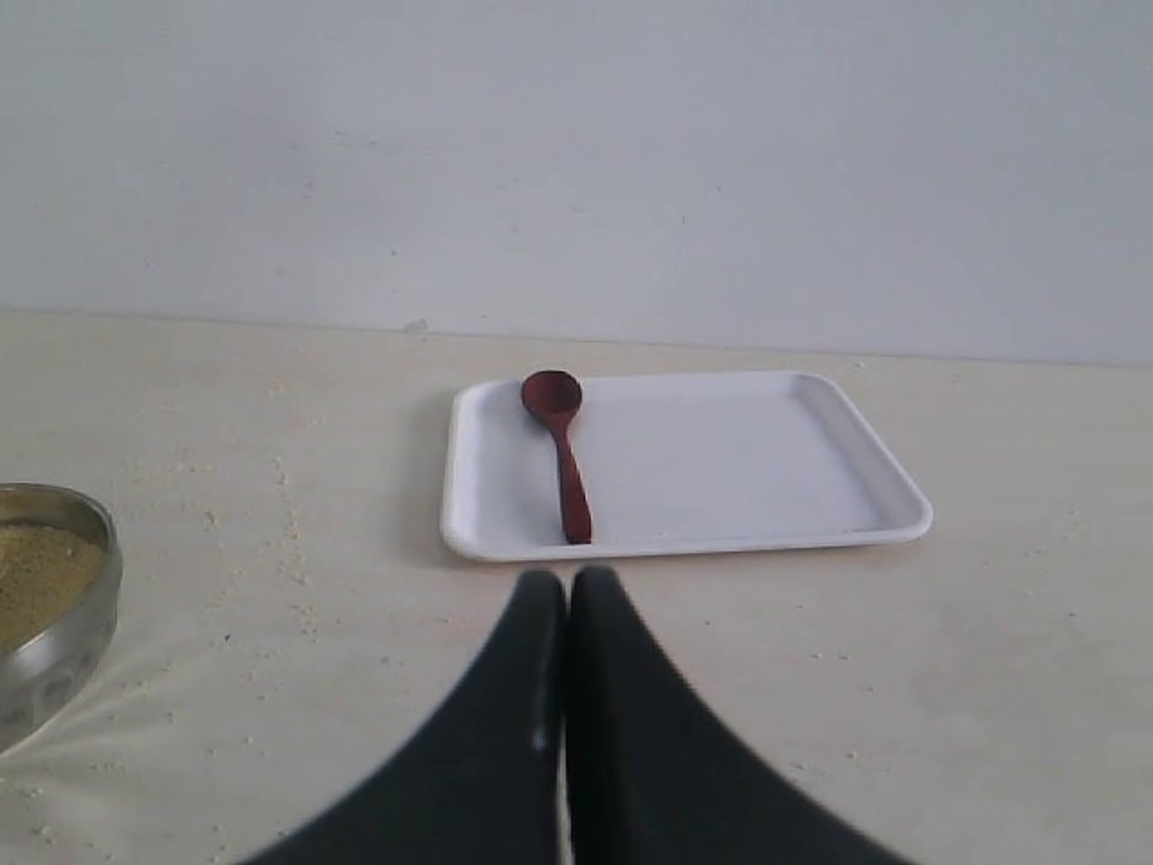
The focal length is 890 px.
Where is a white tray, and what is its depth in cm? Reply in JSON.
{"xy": [723, 460], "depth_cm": 54.3}
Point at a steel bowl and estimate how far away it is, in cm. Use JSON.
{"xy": [49, 667], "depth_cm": 32.8}
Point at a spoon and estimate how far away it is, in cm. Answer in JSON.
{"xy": [550, 395], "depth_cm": 59.3}
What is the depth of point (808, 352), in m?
0.682
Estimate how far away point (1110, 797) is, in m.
0.336
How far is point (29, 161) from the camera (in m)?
0.692
